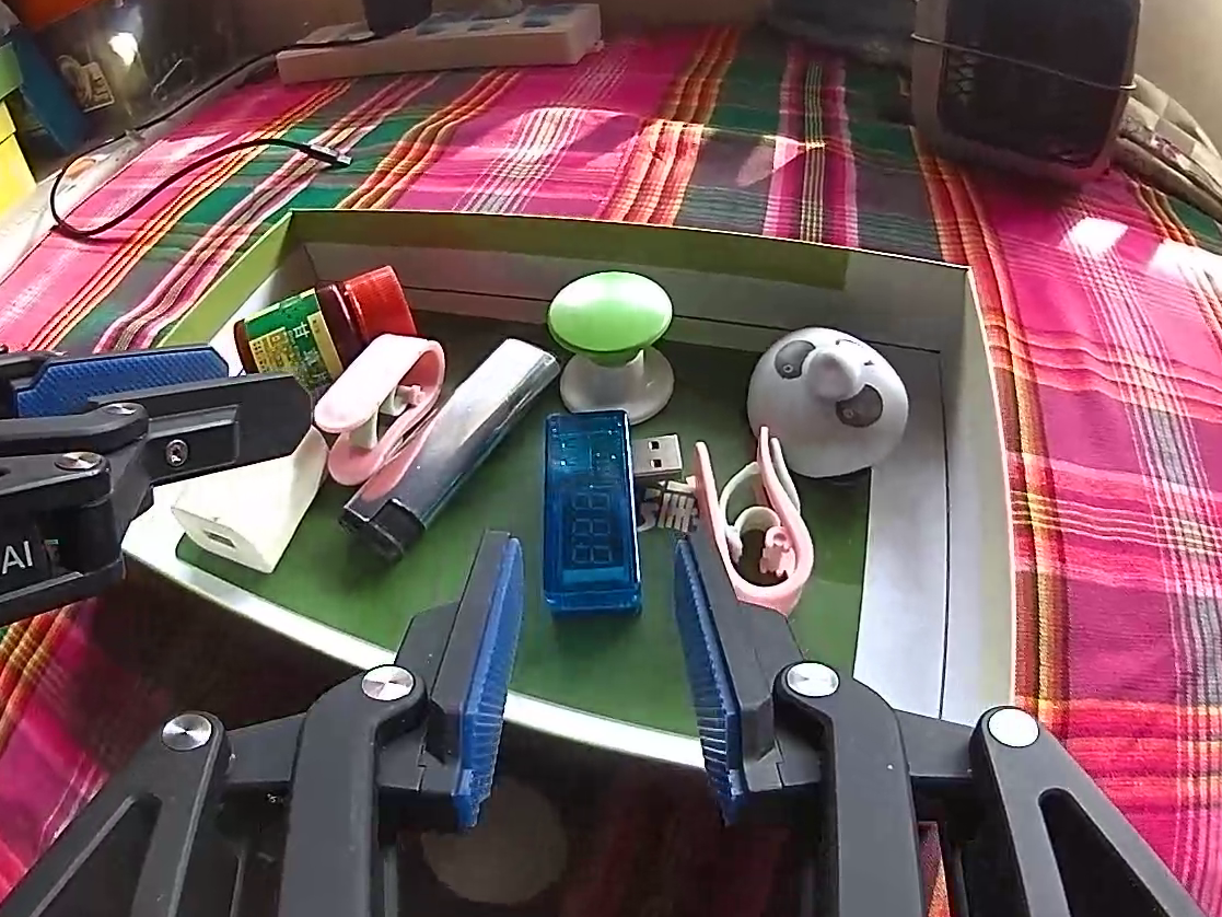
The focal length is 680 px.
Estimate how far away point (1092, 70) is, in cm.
22.8
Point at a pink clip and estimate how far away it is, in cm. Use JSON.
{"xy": [397, 374], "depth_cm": 18.4}
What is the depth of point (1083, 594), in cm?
13.9
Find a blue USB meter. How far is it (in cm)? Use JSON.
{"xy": [592, 522], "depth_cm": 15.5}
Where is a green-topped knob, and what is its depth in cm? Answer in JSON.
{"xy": [604, 320], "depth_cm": 17.9}
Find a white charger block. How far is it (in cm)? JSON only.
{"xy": [245, 512], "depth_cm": 15.6}
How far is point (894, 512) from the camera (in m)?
0.16
